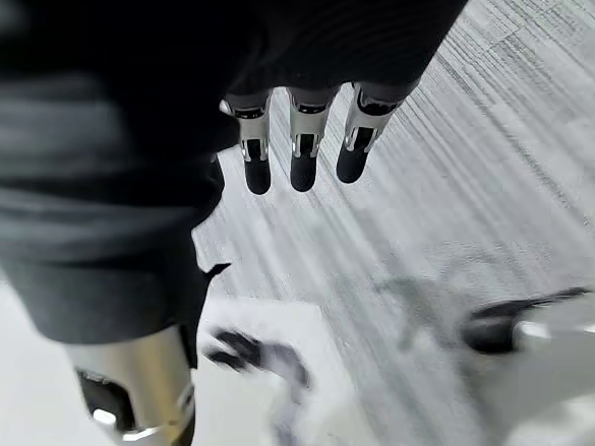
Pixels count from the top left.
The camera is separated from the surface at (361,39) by 7.2 cm.
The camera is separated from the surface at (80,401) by 17.3 cm.
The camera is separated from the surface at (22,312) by 18.0 cm.
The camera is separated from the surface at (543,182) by 48.0 cm.
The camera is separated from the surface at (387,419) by 49.9 cm.
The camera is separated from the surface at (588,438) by 37.6 cm.
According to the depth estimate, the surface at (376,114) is 12.7 cm from the camera.
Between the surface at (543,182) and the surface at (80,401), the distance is 61.3 cm.
